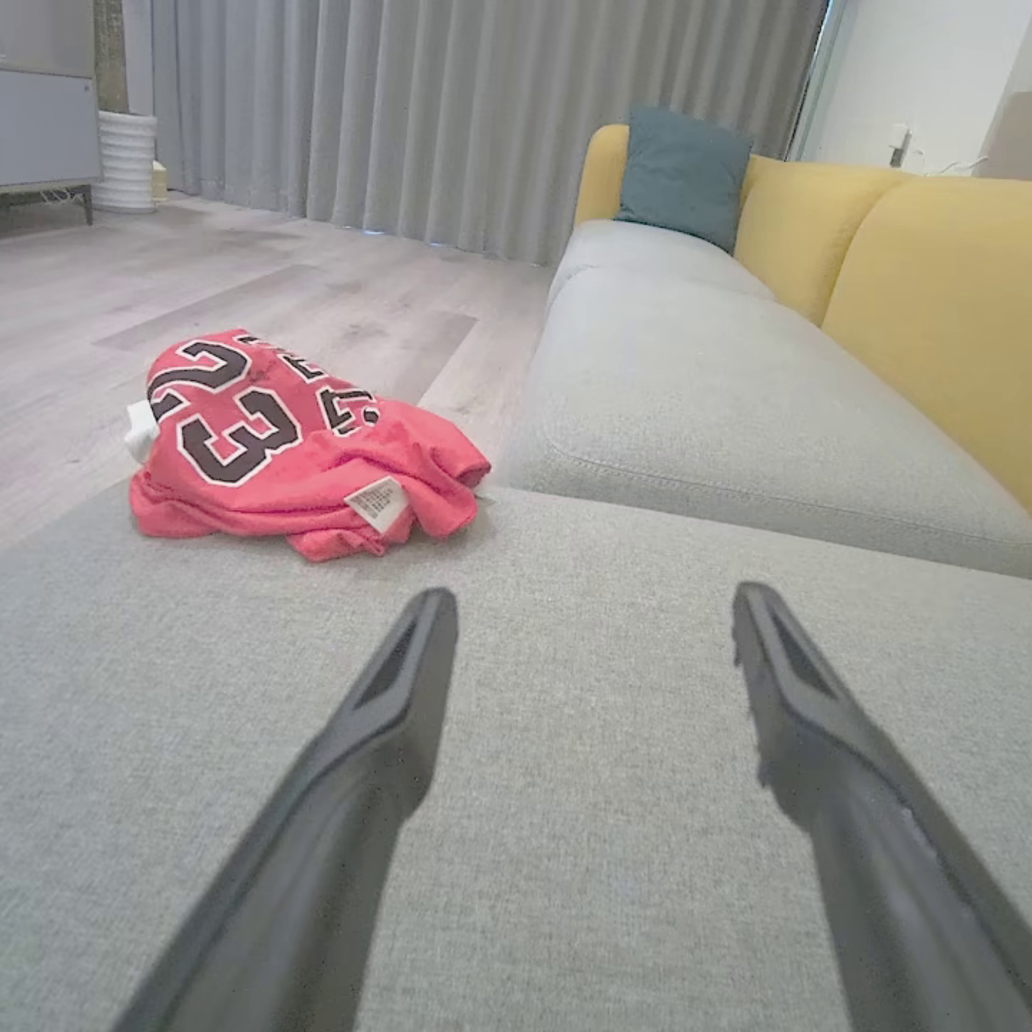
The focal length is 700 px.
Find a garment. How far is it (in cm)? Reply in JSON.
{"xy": [281, 439], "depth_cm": 40.5}
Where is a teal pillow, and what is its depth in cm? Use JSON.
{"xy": [688, 155], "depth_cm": 253.9}
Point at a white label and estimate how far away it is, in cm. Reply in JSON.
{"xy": [377, 499], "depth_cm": 35.5}
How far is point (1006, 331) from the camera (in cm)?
91.1
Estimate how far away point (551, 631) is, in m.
0.331
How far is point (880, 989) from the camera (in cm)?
6.1
